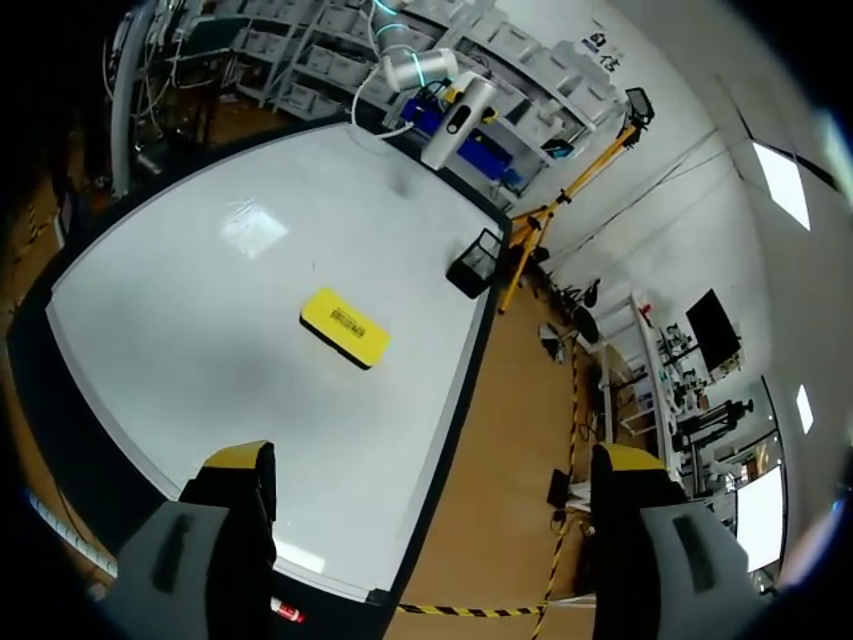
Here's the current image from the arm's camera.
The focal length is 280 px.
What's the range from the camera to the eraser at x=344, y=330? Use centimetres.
Looks like 31.5 centimetres.
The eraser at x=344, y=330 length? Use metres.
Estimated 0.112 metres.
